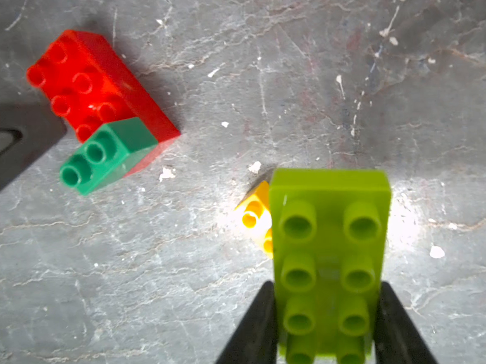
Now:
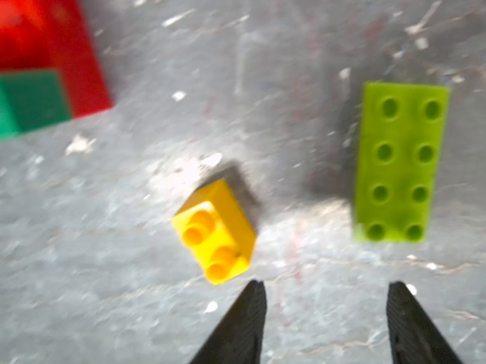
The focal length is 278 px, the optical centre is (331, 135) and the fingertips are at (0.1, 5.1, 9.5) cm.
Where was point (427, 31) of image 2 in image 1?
[395, 30]
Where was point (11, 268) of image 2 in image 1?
[134, 274]
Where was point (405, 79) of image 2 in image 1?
[387, 71]
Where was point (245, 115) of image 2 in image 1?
[272, 128]
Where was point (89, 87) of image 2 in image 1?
[164, 128]
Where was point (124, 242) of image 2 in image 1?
[204, 242]
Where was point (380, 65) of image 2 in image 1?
[365, 66]
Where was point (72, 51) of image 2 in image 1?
[145, 107]
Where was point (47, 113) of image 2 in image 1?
[142, 139]
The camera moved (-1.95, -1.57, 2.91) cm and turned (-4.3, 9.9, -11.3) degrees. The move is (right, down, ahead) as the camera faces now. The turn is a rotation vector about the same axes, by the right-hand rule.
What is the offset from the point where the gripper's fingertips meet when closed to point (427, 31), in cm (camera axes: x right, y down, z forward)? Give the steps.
Match in image 1: (395, 30)
Lens distortion: small
Without the rotation = (395, 30) rotated by (4.3, -9.9, 11.3) degrees = (368, 19)
Parallax in x = 368 - 427 = -59 px
Pixels from centre = 368 - 331 = 37 px
Depth = (focal length * move right - pixels from centre * move ahead) / parallax = (278 * (-1.95) - 37 * 2.91) / (-59) = (-542.1 - 107.67) / (-59) = -649.77 / (-59) = 11.0 cm
Right of the camera ~ 3.8 cm
Down from the camera ~ -3.9 cm
From the fingertips = (right, down, depth) - fingertips = (3.8, -3.9, 11.0) - (0.1, 5.1, 9.5) = (3.7, -9.0, 1.5) cm
Between the fingers? no
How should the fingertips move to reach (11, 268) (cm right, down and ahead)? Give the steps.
Match in image 1: (134, 274)
Lens distortion: small, but non-square pixels can throw off triangulation
Depth ~ 12.5 cm
Right of the camera ~ -14.4 cm
Down from the camera ~ 5.6 cm
From the fingertips = (right, down, depth) - fingertips = (-14.4, 5.6, 12.5) - (0.1, 5.1, 9.5) = (-14.5, 0.5, 3.0) cm
Between the fingers? no
